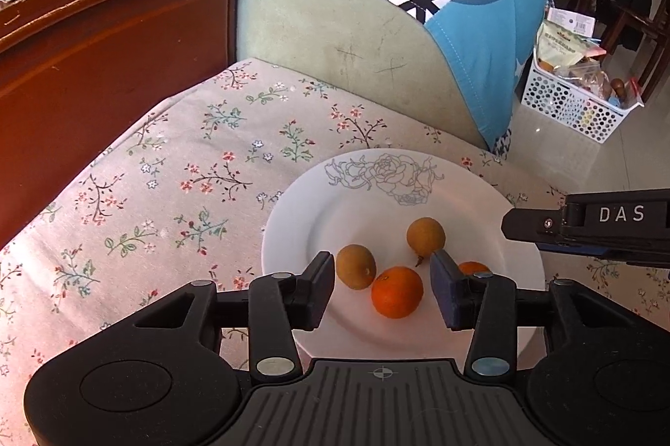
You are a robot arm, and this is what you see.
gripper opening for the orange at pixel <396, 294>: 3.4 cm
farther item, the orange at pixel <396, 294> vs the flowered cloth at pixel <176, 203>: the flowered cloth
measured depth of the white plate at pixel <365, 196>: 29.1 cm
